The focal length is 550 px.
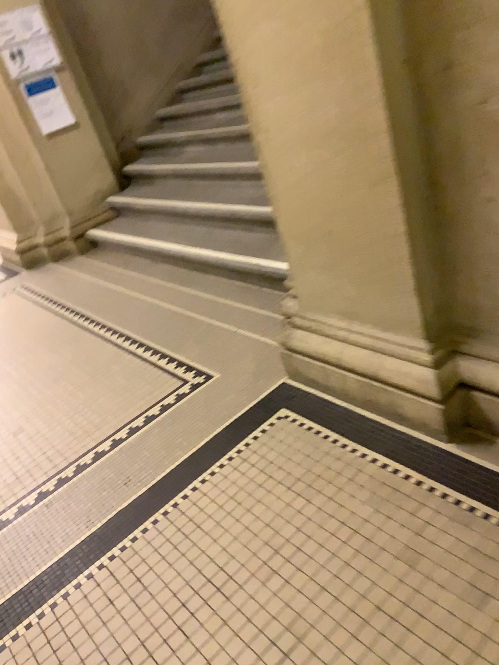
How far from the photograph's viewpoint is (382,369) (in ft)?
5.72

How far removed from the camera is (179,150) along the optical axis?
15.6 feet

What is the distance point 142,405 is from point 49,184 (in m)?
2.93

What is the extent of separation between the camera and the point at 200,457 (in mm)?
1915

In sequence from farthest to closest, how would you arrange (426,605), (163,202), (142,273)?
(163,202) → (142,273) → (426,605)

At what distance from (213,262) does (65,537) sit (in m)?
1.95

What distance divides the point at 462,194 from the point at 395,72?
0.35 metres

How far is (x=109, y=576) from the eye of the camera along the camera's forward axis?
1.57m

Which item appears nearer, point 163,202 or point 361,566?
point 361,566

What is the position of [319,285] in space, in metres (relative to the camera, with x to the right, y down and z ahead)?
(0.25, -0.14, 1.89)

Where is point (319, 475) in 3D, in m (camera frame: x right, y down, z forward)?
(0.22, 0.46, 1.68)

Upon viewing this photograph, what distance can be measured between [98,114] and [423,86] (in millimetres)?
3950

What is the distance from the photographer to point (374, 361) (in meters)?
1.76

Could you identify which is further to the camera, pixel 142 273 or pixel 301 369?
pixel 142 273

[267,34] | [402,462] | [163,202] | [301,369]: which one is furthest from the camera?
[163,202]

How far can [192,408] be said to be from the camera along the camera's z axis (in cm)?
218

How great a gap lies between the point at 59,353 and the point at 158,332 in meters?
0.59

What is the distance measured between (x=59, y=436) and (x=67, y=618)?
2.97 feet

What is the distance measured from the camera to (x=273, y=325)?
2588 millimetres

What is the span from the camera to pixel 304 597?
52.9 inches

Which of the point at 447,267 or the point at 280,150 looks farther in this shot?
the point at 280,150

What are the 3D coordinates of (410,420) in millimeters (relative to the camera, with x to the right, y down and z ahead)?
(511, 300, 1729)

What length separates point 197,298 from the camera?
3098 mm
